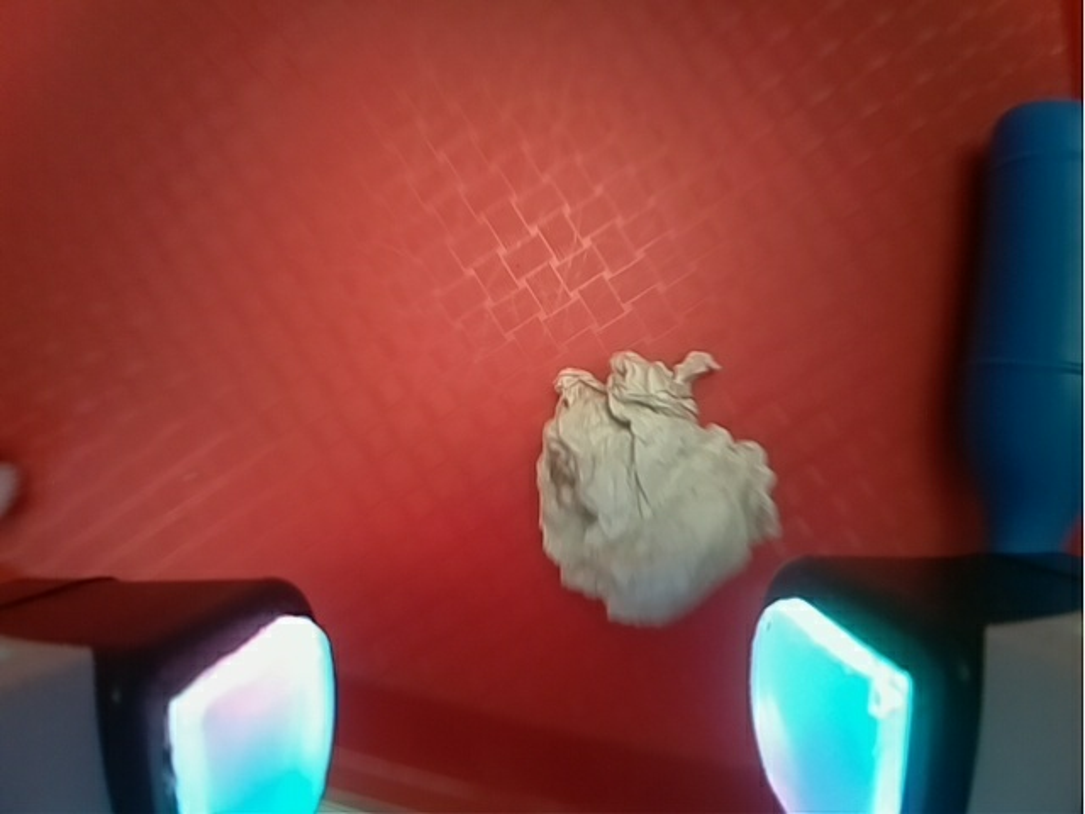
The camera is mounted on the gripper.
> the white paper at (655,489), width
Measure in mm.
46
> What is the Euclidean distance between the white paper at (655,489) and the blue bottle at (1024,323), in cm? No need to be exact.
8
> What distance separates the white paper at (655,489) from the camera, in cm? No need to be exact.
10
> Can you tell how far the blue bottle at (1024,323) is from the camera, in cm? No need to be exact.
10
